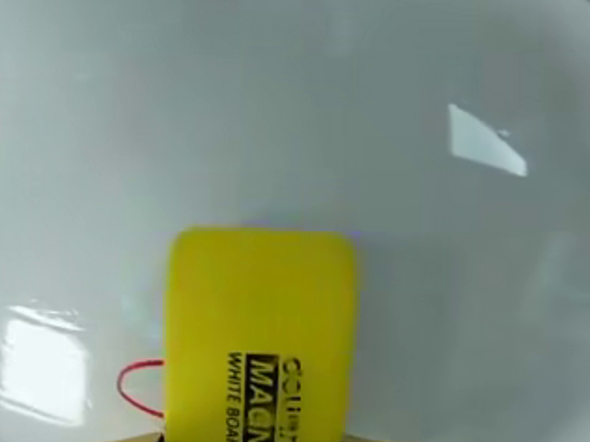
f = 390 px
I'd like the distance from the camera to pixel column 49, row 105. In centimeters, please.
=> 13 cm, roughly.
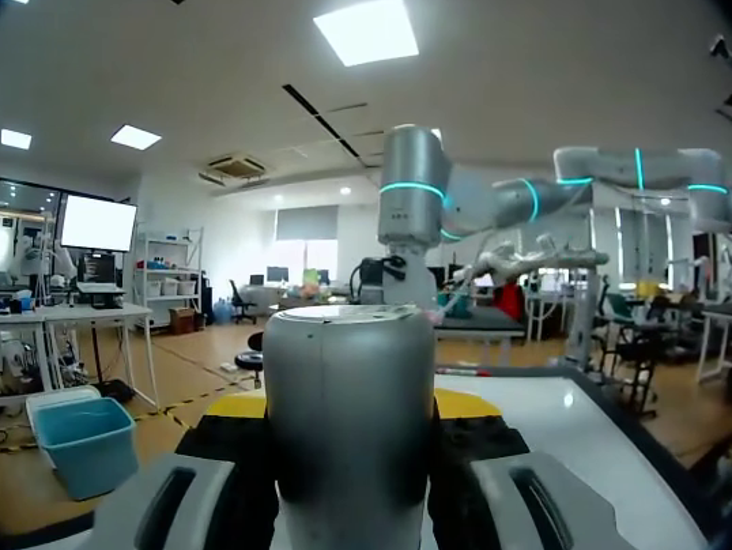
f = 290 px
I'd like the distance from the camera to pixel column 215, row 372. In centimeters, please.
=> 247 cm, roughly.
